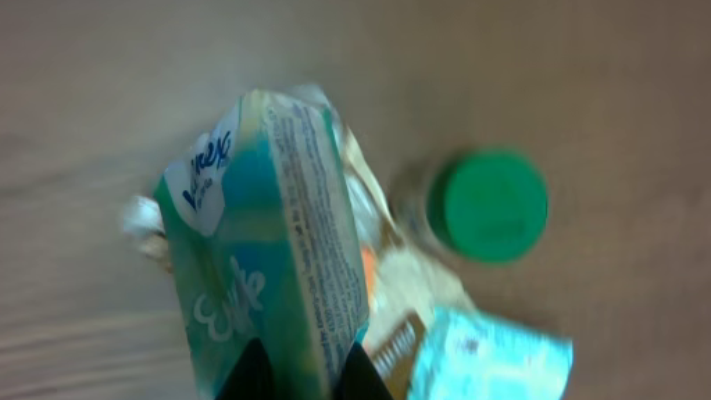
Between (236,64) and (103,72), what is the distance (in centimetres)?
8.5

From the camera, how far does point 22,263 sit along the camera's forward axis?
26.6cm

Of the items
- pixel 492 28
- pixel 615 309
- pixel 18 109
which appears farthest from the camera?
pixel 615 309

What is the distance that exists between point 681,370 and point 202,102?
0.455m

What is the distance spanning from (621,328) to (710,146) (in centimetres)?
17.6

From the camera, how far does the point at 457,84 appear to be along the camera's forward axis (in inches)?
13.56

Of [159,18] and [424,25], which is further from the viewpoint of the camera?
[424,25]

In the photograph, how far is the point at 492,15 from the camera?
1.150 feet

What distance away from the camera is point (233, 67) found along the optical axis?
29.8 centimetres

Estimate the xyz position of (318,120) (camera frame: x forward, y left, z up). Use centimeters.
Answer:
(10.2, 0.8, 1.8)

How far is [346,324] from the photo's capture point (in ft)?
0.277

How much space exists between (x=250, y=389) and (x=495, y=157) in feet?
0.722

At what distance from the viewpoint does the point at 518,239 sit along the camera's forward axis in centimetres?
26.7

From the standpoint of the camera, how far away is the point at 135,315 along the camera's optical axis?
28.6cm

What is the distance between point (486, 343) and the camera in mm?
326

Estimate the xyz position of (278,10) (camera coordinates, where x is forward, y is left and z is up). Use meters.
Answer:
(0.305, 0.053, 0.130)

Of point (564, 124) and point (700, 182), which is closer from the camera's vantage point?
point (564, 124)

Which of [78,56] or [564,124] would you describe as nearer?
[78,56]

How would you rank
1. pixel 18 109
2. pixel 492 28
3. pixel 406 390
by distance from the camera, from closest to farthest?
pixel 18 109 < pixel 406 390 < pixel 492 28

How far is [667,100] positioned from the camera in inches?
15.68

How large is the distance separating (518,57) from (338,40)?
0.472 ft

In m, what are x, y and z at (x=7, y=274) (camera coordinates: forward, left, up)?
(0.264, 0.218, -0.047)

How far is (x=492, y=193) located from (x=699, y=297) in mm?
284
